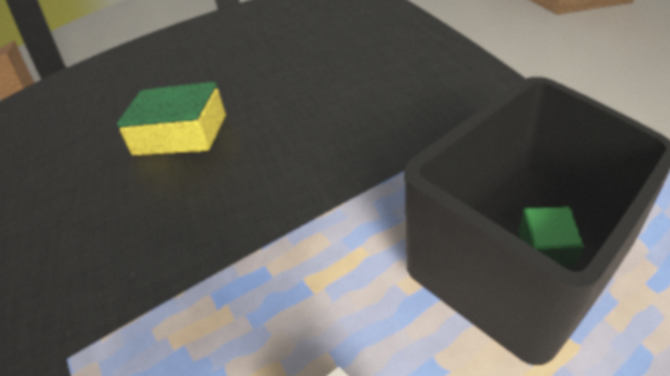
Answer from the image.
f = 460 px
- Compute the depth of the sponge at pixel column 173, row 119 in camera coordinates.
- About 39.3 cm
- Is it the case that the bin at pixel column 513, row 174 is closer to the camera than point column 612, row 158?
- Nope
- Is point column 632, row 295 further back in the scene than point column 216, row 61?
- Nope
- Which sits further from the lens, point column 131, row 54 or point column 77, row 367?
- Point column 131, row 54
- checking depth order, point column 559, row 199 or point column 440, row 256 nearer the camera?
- Point column 440, row 256
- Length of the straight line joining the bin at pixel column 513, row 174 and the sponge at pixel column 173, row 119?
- About 29.1 cm
